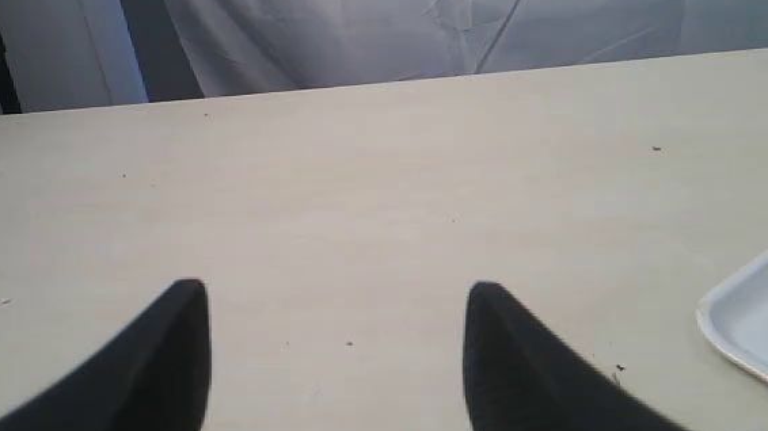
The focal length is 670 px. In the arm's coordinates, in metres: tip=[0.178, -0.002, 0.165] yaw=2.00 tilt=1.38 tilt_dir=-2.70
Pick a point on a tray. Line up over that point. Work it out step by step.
Tray: pixel (741, 321)
Spot straight below the gripper: below the image
Offset right in the image ≈ 0.197 m
Offset up in the image ≈ 0.168 m
Image right, in the arm's axes = (cos(yaw), sin(yaw)) = (cos(2.00), sin(2.00)) = (-0.416, 0.909)
Image up, in the arm's axes = (-sin(yaw), cos(yaw)) = (-0.909, -0.416)
Move = offset right * image right + offset up * image up = 0.197 * (-0.416, 0.909) + 0.168 * (-0.909, -0.416) = (-0.235, 0.109) m
New position = tip + move = (0.178, -0.002) + (-0.235, 0.109) = (-0.057, 0.107) m
Distance to move = sqrt((-0.235)^2 + 0.109^2) = 0.259 m
Lined up before moving (within 0.02 m)? 0.259 >= 0.02, so no
